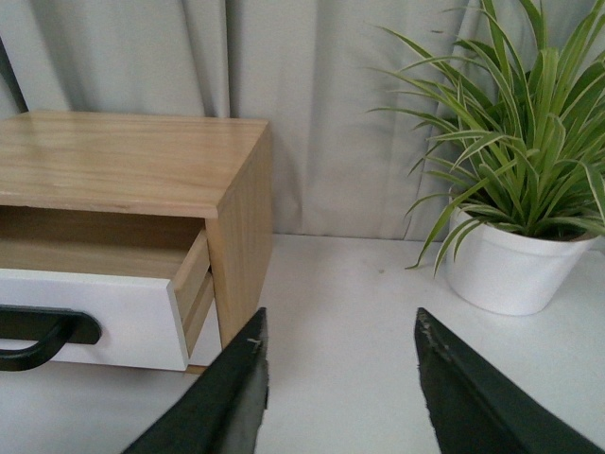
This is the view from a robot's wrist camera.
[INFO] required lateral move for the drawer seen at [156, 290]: Left
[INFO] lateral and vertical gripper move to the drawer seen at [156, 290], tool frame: Left by 99 mm, down by 78 mm
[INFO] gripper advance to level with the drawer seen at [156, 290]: 106 mm
